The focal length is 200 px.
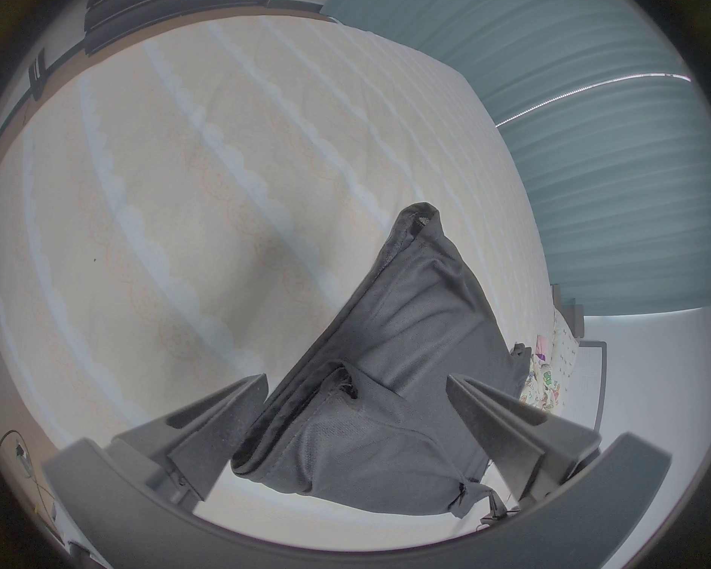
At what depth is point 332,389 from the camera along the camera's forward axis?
0.401 feet

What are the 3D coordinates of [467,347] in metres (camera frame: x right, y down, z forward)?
(0.140, 0.079, 0.219)

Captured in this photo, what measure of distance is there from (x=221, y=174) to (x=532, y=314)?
0.791 metres

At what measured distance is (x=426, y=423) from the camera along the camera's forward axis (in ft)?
0.573

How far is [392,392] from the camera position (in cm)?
15.2

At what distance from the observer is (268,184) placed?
12.1 centimetres

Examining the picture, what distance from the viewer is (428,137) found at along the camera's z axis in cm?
24.7

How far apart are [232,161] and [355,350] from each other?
0.161 meters

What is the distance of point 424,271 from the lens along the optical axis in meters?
0.172

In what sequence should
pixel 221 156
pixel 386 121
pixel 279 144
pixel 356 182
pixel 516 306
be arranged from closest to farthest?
1. pixel 221 156
2. pixel 279 144
3. pixel 356 182
4. pixel 386 121
5. pixel 516 306

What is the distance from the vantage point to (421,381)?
16.9 centimetres

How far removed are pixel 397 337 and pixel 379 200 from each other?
0.124 metres

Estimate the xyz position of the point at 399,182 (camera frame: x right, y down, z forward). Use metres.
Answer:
(0.047, -0.109, 0.193)

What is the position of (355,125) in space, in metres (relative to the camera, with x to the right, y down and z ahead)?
(0.000, -0.167, 0.171)

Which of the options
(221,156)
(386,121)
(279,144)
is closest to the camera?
(221,156)

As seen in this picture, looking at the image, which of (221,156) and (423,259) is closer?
(221,156)

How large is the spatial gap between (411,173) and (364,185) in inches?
3.15

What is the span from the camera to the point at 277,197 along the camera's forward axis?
0.124m

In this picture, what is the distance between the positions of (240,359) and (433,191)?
0.878 ft

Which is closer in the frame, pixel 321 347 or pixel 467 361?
pixel 321 347

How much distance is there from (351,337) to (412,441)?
14.1 cm

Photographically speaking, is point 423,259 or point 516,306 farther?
point 516,306

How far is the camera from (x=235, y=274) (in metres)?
0.107
